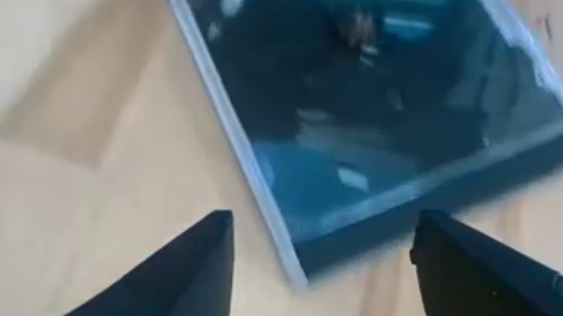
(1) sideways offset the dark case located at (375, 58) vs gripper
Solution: 24 mm right, more or less.
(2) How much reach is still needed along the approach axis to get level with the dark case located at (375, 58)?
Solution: 93 mm forward.
